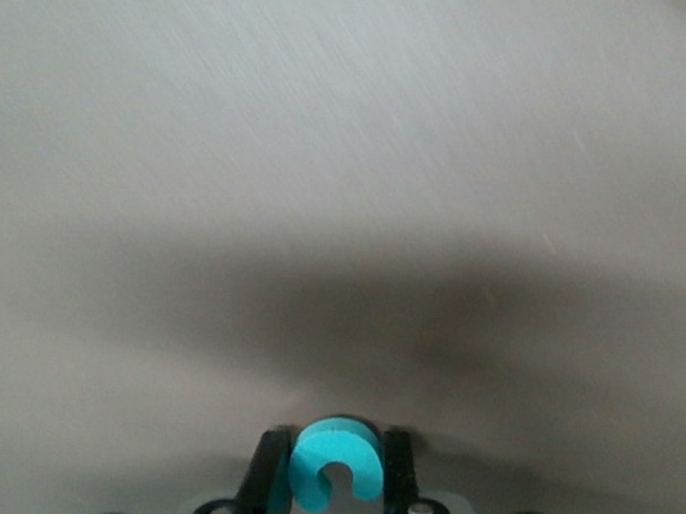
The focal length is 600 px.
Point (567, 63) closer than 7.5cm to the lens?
No.
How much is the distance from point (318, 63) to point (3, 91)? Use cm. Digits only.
8.0
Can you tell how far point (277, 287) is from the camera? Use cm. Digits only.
15.8
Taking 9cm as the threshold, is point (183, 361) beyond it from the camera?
Yes.
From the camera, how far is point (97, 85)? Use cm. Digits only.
15.1
